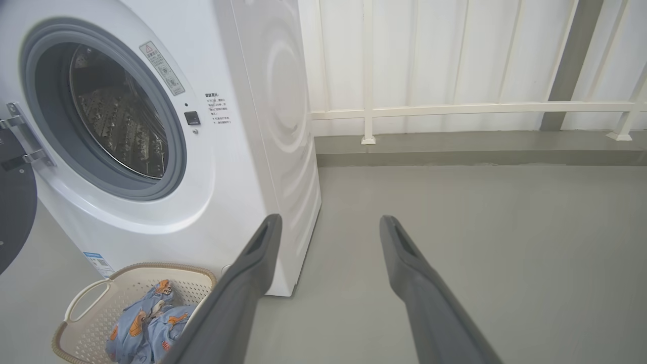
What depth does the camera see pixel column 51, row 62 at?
Maybe 40.3cm.

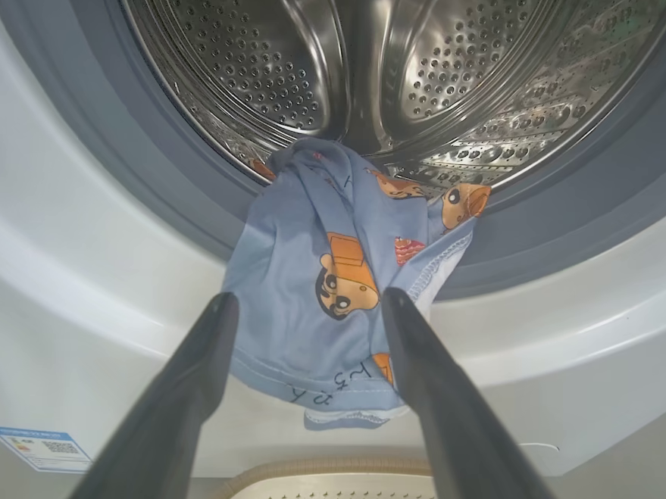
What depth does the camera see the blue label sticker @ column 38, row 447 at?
Maybe 31.7cm.

